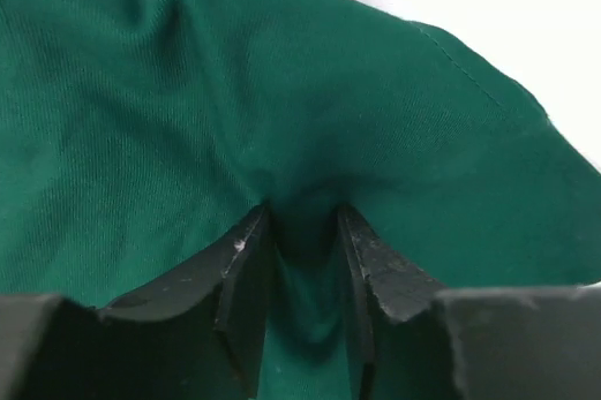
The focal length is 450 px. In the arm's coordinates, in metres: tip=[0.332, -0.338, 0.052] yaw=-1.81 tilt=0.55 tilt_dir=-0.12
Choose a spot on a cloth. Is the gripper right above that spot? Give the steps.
Cloth: at (162, 70)
Where the gripper would land: (305, 213)
Gap right in the picture ≈ -0.035 m
Gap up in the picture ≈ 0.049 m
Picture right, in the arm's axes = (cos(yaw), sin(yaw)) = (cos(-1.81), sin(-1.81)) = (-0.237, -0.972)
Picture up, in the arm's axes = (-sin(yaw), cos(yaw)) = (0.972, -0.237)
Move = gap right × picture right + gap up × picture up = -0.035 × (-0.237, -0.972) + 0.049 × (0.972, -0.237) = (0.056, 0.022) m
Goal = tip + move = (0.332, -0.338) + (0.056, 0.022) = (0.388, -0.316) m
Distance to move = √(0.056² + 0.022²) = 0.060 m
Lined up (within 0.02 m)? 0.060 ≥ 0.02, so no
